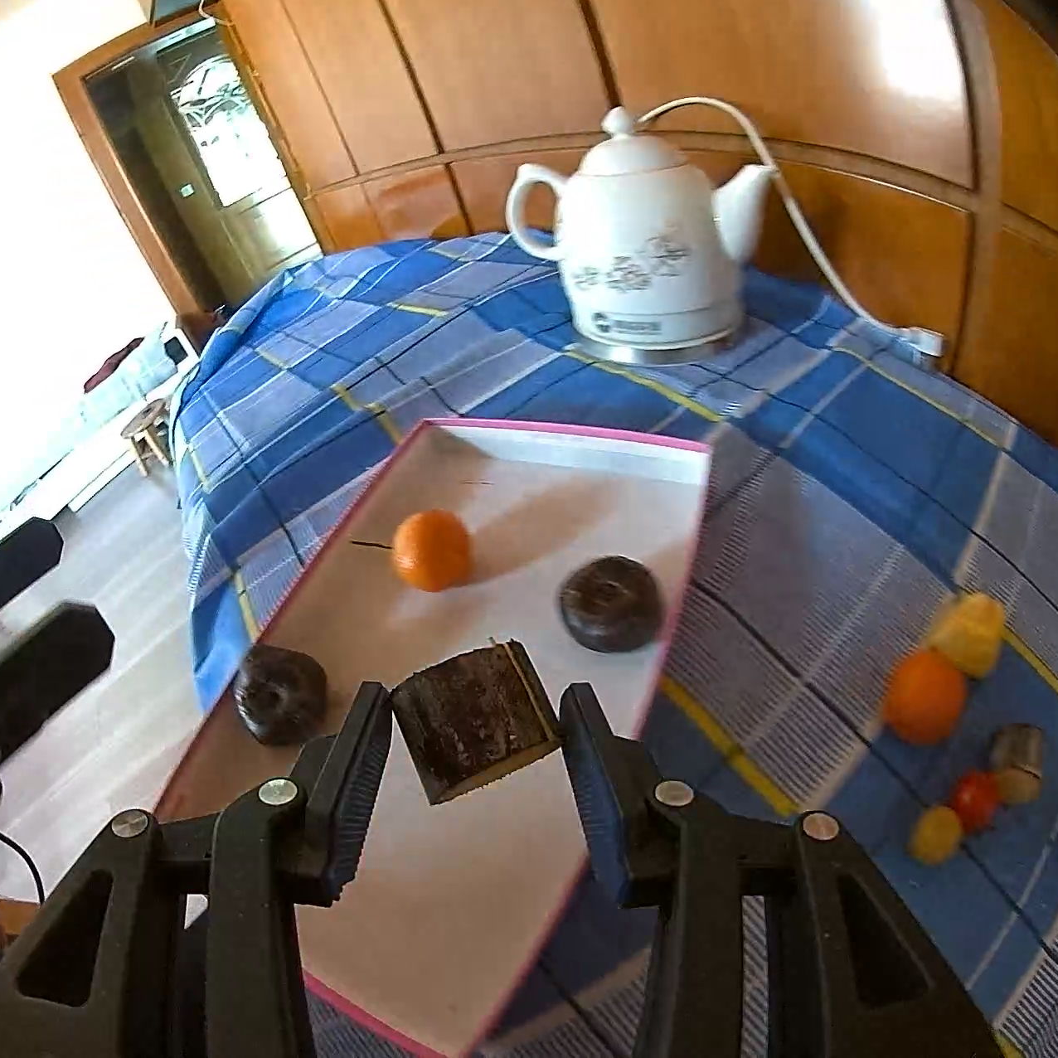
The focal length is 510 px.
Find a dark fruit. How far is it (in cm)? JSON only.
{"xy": [611, 610], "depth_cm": 20.7}
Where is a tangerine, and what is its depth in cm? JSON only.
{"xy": [432, 543], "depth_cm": 24.7}
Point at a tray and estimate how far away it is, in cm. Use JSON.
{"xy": [459, 891], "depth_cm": 17.1}
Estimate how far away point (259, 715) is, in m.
0.222
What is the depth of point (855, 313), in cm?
33.3
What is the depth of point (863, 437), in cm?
24.9
